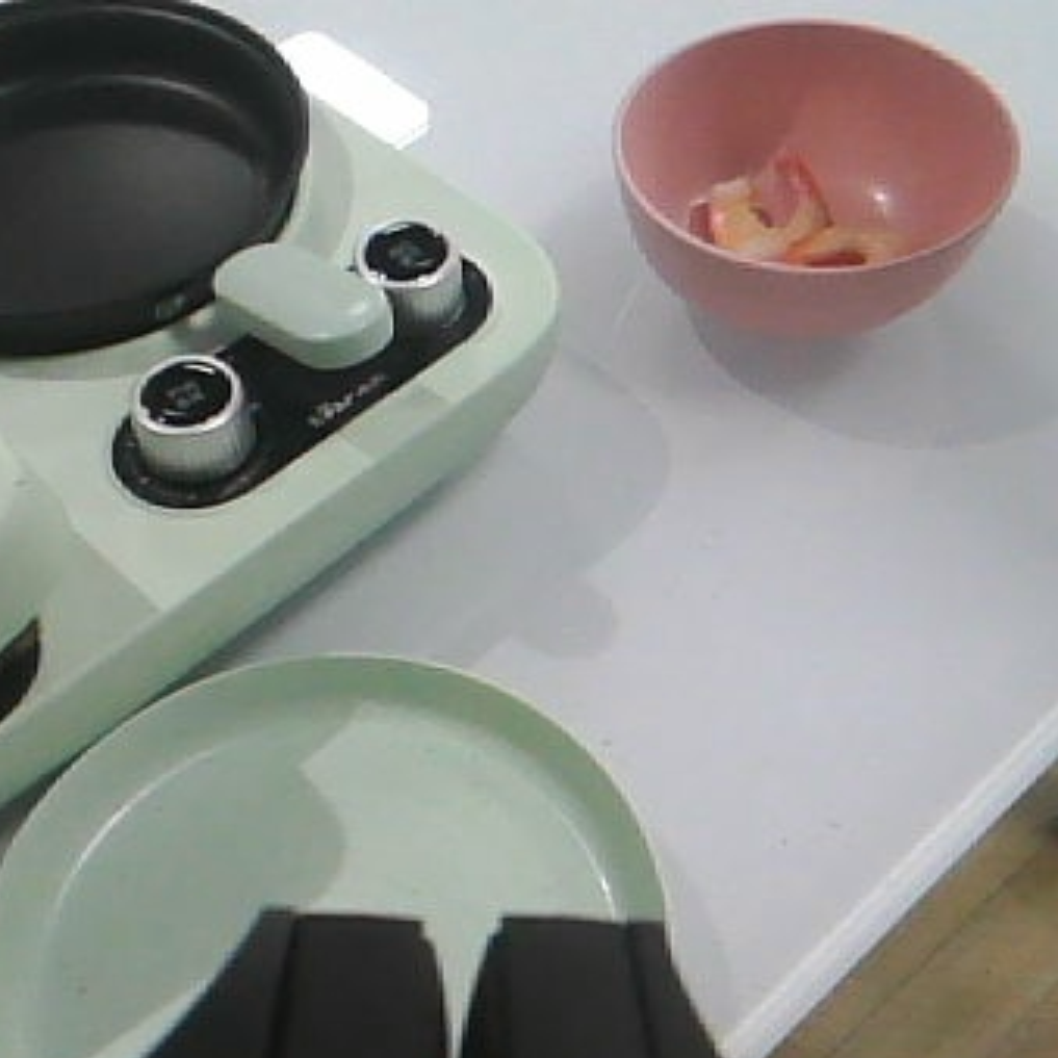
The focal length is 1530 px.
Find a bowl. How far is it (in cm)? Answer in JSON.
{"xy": [903, 138], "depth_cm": 55.3}
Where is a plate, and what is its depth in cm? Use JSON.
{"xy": [332, 781], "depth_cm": 44.3}
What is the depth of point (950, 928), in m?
1.270
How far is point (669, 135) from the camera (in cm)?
54.5
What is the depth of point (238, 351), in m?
0.461
